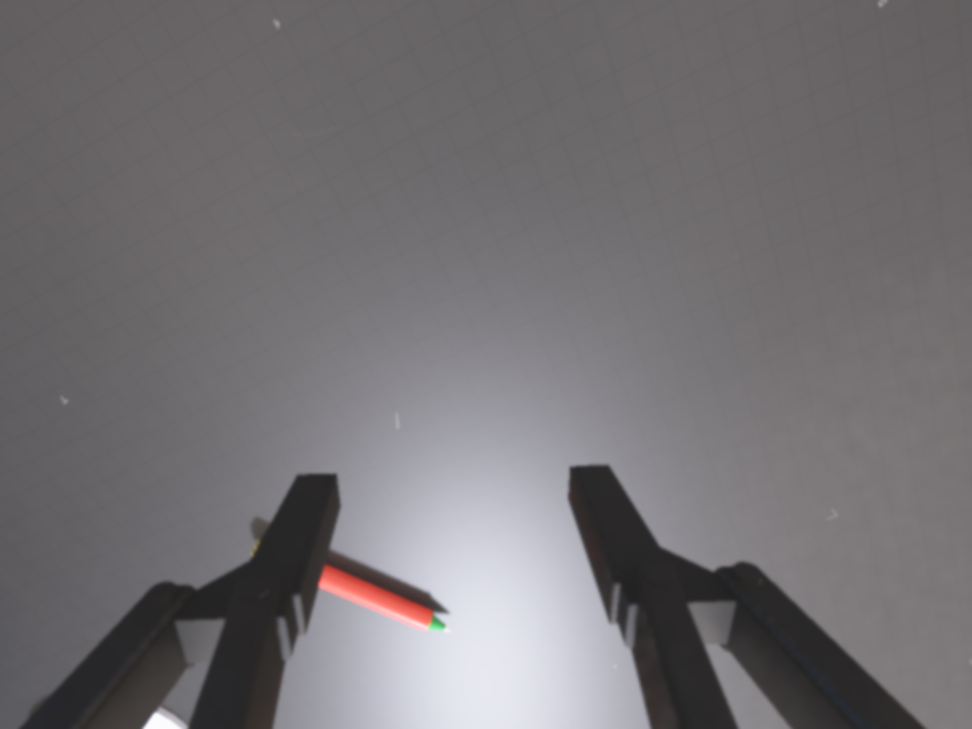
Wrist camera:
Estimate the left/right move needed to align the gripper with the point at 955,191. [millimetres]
Right by 178 mm.

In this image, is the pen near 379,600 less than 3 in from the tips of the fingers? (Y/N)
N.

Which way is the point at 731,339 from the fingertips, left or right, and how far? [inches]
Right by 4.4 in.

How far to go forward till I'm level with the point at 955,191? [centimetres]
Roughly 9.6 cm.

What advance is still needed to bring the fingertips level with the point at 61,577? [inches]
Roughly 4.6 in.

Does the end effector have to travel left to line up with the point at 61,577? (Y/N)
Y.

